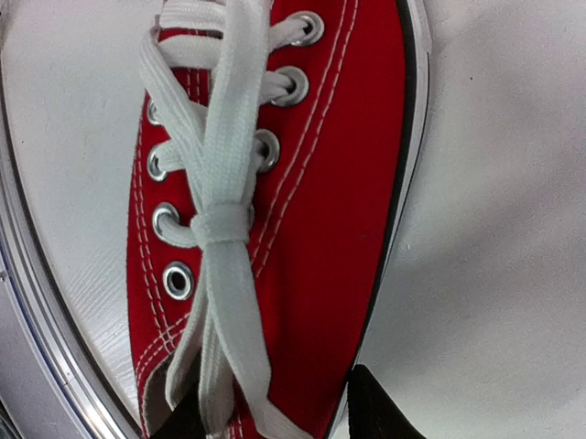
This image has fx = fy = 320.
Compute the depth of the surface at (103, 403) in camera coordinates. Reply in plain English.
The surface at (103, 403) lies at roughly 7.1 inches from the camera.
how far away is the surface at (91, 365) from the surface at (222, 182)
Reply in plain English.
Measured point to point, the surface at (222, 182) and the surface at (91, 365) are 8.6 inches apart.
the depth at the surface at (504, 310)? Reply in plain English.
Relative to the camera, the surface at (504, 310) sits at a depth of 3.6 inches.
